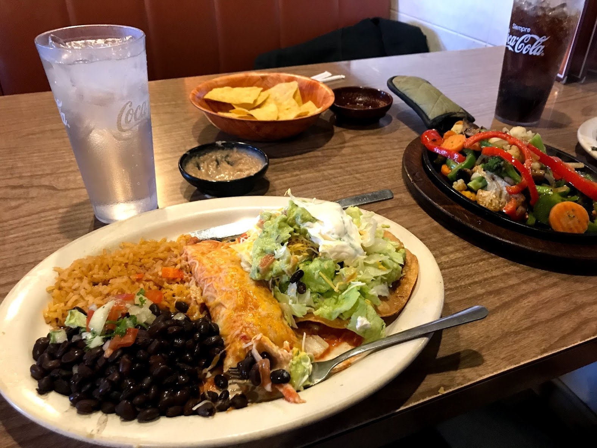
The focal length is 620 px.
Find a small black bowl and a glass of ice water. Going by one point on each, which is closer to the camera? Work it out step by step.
Small black bowl: at (224, 184), depth ≈ 57.2 cm
Glass of ice water: at (105, 113), depth ≈ 50.1 cm
Comparison: 50.1 < 57.2
Closer to the camera: glass of ice water
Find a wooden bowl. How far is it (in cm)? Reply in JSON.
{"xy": [261, 126], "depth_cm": 66.8}
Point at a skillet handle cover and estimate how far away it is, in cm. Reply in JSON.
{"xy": [428, 102], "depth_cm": 72.6}
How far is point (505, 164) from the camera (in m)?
0.580
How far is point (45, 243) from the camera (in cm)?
53.0
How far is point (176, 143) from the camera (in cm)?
70.2
